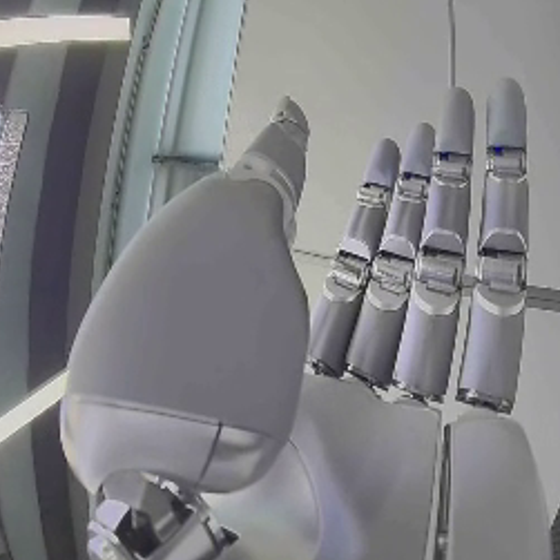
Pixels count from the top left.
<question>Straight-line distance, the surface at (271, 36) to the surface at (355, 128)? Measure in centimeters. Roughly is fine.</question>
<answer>The direct distance between the surface at (271, 36) and the surface at (355, 128) works out to 50 centimetres.</answer>
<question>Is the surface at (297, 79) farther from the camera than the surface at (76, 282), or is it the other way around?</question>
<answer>Of the surface at (297, 79) and the surface at (76, 282), the one farther from the camera is the surface at (76, 282).</answer>
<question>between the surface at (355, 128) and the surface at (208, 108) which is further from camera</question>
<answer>Checking the surface at (355, 128) against the surface at (208, 108), the farther from the camera turns out to be the surface at (208, 108).</answer>
